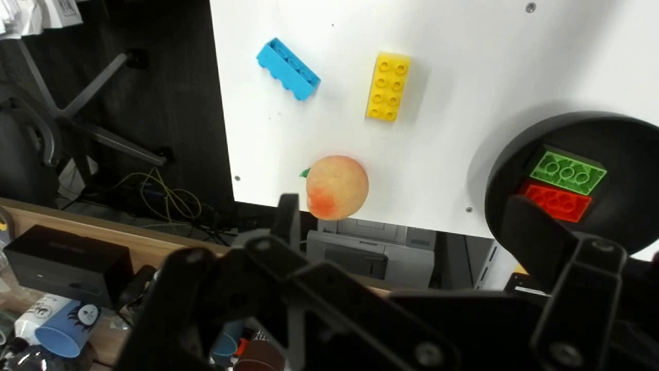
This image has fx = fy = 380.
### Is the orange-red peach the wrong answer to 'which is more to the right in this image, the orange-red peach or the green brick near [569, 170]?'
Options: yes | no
yes

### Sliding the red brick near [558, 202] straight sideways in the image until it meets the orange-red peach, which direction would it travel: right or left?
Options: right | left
left

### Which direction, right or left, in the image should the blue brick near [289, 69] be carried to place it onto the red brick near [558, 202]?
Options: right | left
right

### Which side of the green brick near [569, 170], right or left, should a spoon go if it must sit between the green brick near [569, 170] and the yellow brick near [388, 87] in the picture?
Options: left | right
left

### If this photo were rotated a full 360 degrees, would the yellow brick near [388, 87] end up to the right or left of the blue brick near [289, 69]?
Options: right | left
right

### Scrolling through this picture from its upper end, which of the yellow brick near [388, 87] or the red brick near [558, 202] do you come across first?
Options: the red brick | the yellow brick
the yellow brick

